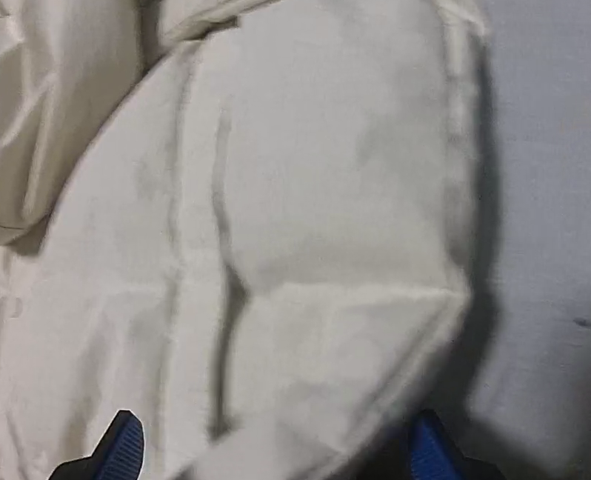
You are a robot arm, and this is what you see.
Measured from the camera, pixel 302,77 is 0.14 meters away.
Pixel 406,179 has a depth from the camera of 0.11 meters.
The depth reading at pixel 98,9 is 0.18 meters.
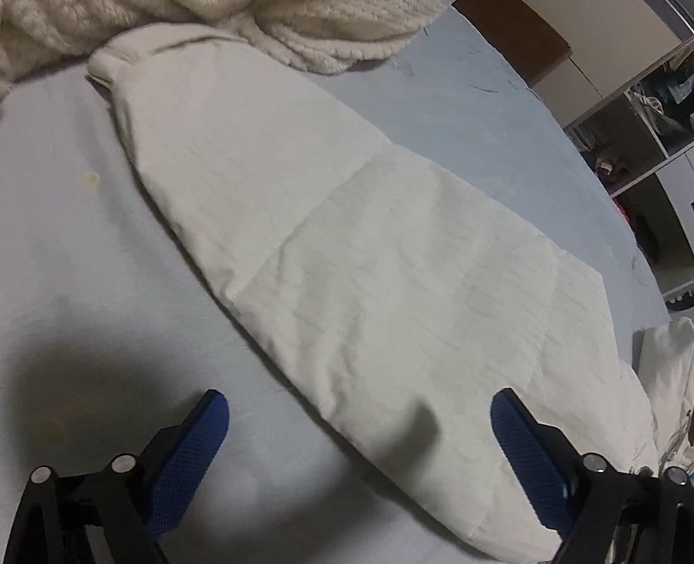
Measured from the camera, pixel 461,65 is 0.53 meters away.
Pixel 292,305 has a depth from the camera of 0.15 meters.
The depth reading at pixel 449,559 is 0.13 meters.
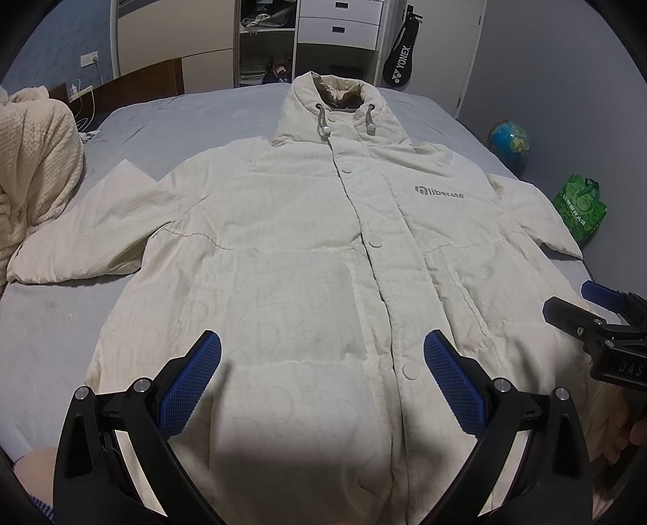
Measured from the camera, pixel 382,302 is 0.21 meters away.
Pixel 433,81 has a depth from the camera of 1.59 meters.
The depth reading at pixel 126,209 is 0.24 meters.
